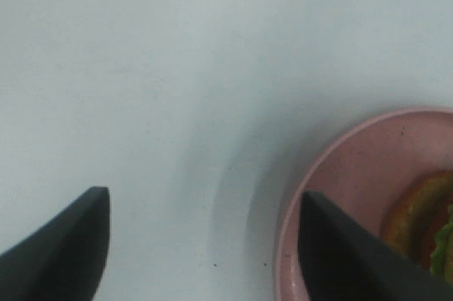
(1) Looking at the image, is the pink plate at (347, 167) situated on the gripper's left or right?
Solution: Right
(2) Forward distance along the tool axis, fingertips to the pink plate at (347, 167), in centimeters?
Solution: 12.3cm
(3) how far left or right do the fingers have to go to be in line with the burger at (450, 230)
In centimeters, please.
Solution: 12.6cm to the right
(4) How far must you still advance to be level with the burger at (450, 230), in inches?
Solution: 3.2in
